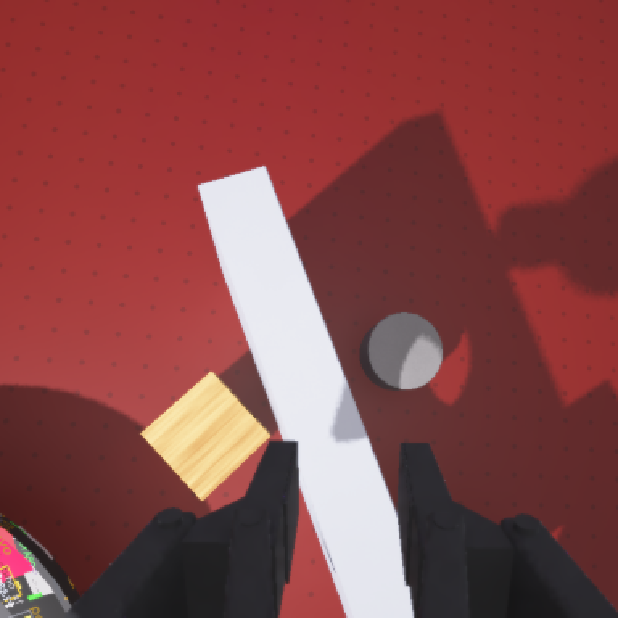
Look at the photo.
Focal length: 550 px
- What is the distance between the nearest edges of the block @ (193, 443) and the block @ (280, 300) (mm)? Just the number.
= 5
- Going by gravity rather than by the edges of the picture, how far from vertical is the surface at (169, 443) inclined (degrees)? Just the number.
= 90
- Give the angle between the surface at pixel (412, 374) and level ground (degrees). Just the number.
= 0
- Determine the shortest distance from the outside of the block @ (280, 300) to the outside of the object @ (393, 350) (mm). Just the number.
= 30
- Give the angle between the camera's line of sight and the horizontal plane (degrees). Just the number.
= 79
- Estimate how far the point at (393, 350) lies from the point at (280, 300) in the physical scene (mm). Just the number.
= 114
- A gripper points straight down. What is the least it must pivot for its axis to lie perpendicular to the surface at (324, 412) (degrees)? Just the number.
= 0
